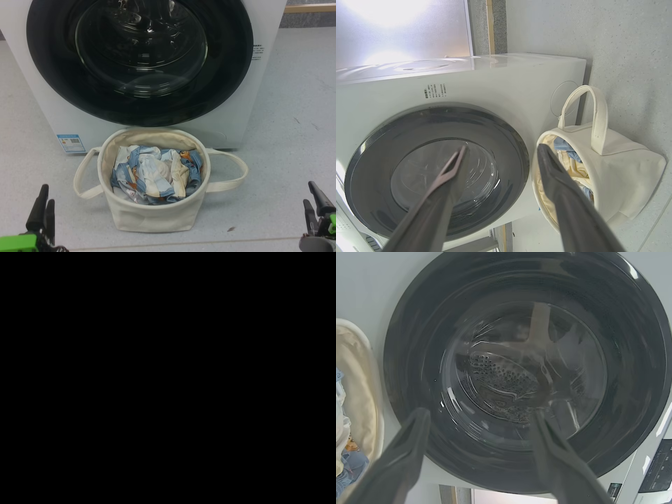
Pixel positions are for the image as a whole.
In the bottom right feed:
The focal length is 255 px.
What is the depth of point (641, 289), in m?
0.34
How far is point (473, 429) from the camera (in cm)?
54.2
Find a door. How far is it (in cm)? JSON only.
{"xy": [641, 364], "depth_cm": 39.5}
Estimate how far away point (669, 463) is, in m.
0.54
